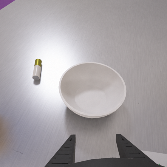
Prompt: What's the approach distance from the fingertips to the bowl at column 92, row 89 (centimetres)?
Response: 14.3 cm ahead.

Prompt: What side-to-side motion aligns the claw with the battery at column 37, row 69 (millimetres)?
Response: About 103 mm left.

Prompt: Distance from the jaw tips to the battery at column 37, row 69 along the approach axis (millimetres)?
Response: 169 mm along the approach axis.

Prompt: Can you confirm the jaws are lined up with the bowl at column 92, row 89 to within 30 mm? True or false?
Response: true

